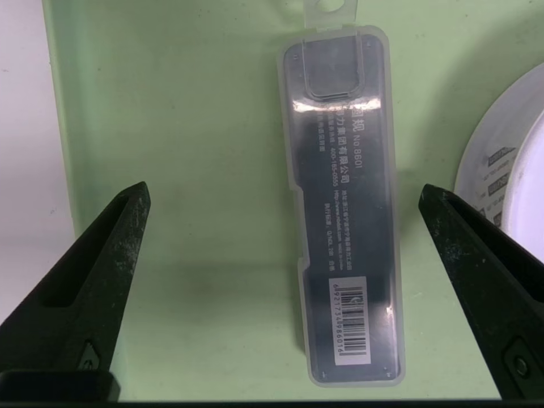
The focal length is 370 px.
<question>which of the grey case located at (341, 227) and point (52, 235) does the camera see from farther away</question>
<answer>point (52, 235)</answer>
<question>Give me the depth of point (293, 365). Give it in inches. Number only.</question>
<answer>6.0</answer>
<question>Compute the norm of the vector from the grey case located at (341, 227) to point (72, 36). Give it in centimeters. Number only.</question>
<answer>12.5</answer>
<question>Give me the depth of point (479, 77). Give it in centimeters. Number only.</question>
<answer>12.9</answer>
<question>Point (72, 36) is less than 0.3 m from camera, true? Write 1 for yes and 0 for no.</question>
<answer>1</answer>
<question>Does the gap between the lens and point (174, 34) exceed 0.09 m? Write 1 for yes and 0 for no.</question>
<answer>1</answer>
